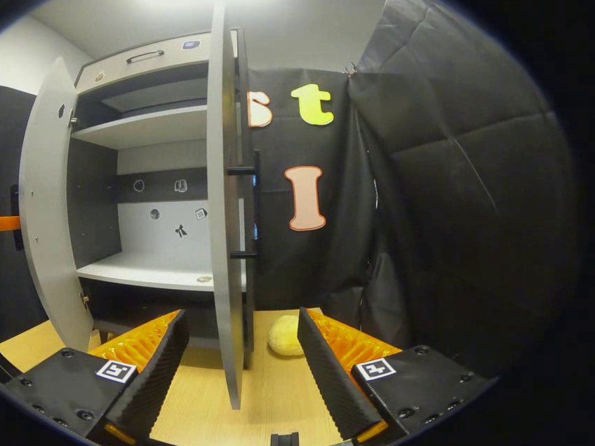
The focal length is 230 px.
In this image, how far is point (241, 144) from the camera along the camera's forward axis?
39.7 centimetres

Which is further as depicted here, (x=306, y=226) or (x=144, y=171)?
(x=306, y=226)

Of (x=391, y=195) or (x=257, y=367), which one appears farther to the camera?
(x=391, y=195)

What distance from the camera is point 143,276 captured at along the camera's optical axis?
444 mm

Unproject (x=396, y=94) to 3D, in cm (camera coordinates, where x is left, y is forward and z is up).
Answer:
(-35.7, 58.0, 46.0)

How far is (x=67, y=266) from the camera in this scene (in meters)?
0.341

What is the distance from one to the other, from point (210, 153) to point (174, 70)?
1.497 ft

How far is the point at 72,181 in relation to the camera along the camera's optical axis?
36.3cm

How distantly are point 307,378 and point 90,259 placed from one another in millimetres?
759

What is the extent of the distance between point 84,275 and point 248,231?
0.480 meters

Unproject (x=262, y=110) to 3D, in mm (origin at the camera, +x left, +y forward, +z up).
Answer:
(132, 916, 586)

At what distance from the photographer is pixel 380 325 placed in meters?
0.867

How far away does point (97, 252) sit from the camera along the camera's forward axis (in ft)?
1.592

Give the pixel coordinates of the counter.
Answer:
[212, 409]

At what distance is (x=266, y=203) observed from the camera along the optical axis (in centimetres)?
96.3

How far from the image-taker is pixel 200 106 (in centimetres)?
37.4

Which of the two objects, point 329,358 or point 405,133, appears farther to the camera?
point 405,133

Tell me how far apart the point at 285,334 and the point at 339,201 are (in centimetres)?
67.4
